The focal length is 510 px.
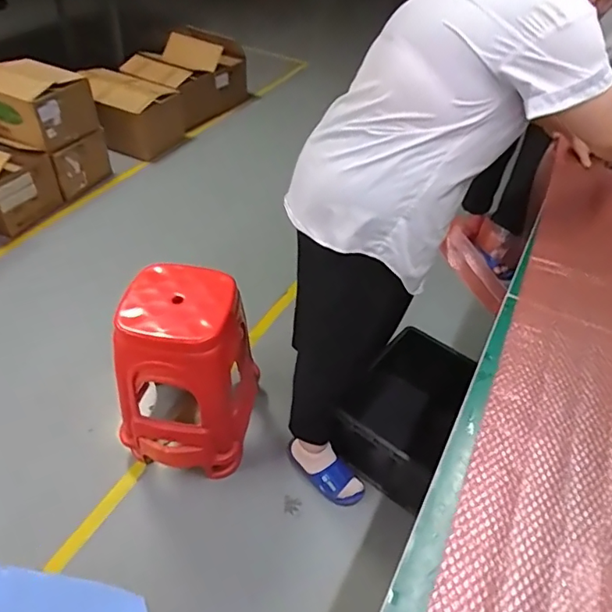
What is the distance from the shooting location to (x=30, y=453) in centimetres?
165.0

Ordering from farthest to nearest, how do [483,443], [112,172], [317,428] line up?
[112,172]
[317,428]
[483,443]

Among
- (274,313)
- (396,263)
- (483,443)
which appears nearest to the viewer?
(483,443)

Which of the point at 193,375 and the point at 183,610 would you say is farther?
the point at 183,610

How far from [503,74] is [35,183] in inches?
81.87

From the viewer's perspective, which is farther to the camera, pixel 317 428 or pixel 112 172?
pixel 112 172

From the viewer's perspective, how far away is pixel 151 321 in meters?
1.197

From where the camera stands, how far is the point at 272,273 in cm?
210.9

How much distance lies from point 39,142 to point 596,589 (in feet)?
8.048

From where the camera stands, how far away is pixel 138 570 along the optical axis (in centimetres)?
145.2

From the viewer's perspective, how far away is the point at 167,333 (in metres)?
1.203

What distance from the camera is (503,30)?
862mm

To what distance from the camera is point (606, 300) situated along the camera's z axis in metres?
0.956

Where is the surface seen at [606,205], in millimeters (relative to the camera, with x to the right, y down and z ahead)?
(708, -236, 1205)

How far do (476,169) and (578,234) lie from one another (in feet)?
0.937

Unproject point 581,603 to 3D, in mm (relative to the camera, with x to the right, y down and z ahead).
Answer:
(309, 334, 575)

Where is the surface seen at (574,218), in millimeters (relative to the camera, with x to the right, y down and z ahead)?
(597, -195, 1141)

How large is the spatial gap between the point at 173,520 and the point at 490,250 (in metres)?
1.622

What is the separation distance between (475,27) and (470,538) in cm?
79.3

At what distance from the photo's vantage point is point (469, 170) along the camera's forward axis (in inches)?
39.32

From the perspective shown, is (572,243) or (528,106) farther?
(572,243)

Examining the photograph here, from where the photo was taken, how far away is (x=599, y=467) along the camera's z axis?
0.705 m

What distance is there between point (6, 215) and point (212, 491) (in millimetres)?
1448
